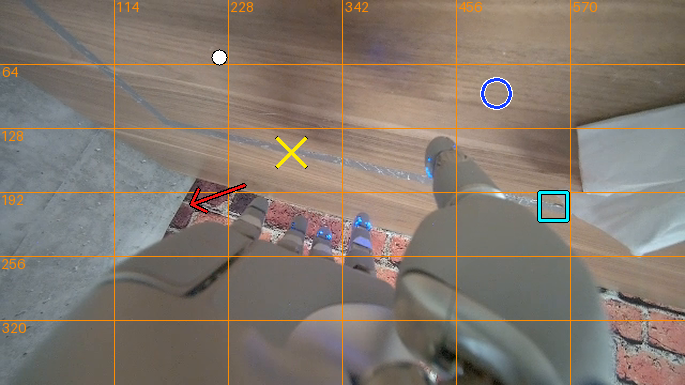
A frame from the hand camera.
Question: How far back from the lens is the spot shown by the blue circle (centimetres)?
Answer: ~15.2 cm

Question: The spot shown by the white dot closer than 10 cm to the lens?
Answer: No

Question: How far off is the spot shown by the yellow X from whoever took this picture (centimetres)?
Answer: ~31.2 cm

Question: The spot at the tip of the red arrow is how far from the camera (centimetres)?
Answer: ~58.3 cm

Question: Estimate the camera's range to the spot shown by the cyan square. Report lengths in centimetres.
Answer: ~25.2 cm

